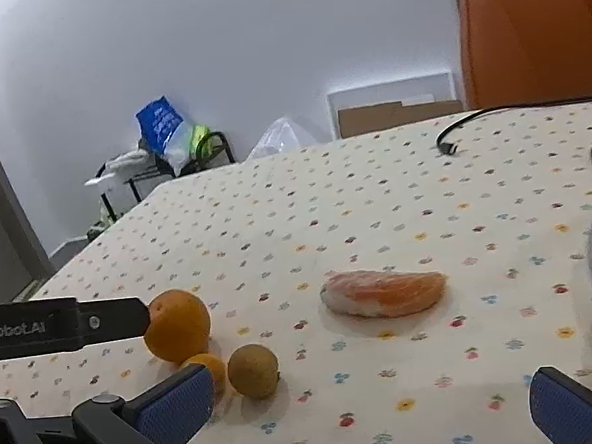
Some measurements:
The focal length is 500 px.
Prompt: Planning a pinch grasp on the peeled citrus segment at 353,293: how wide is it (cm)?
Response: 2.3

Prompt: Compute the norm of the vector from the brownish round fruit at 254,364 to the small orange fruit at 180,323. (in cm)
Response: 6.0

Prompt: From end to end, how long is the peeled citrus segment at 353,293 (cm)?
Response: 6.6

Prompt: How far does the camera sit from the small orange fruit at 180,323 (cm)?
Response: 25.5

